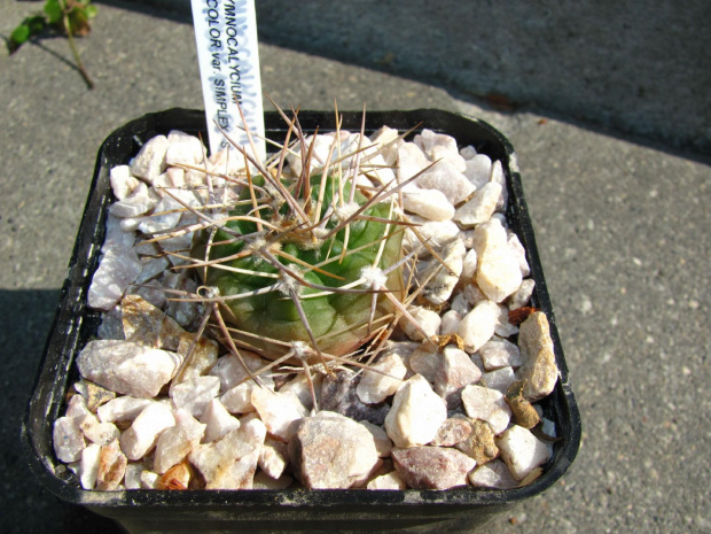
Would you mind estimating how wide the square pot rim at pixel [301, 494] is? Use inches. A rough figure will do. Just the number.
3
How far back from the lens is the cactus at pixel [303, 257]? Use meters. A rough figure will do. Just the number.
0.16
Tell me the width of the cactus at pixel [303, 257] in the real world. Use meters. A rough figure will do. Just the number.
0.04
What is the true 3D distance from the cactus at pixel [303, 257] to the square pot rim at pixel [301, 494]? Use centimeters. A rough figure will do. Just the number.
3
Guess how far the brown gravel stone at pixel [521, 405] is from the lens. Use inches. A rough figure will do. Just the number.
6
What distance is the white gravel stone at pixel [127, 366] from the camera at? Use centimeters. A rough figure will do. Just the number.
17
